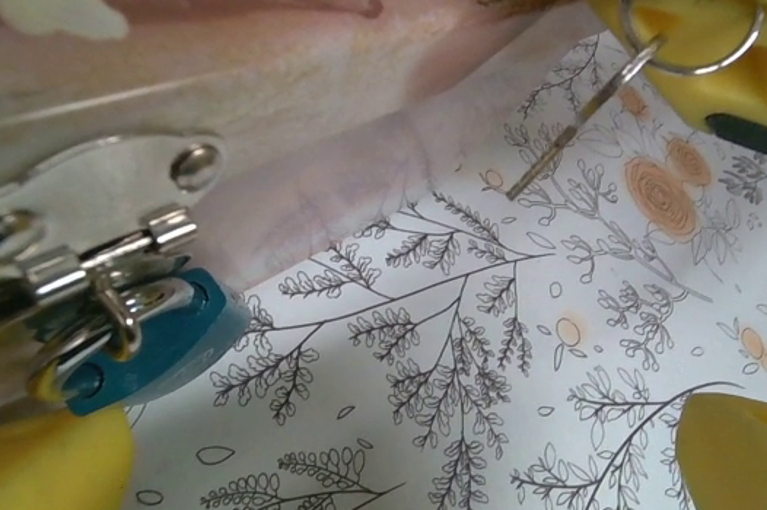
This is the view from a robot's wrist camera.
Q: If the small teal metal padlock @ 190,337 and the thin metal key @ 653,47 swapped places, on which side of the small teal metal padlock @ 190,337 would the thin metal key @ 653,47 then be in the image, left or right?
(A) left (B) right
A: A
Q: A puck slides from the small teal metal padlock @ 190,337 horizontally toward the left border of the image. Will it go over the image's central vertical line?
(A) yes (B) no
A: B
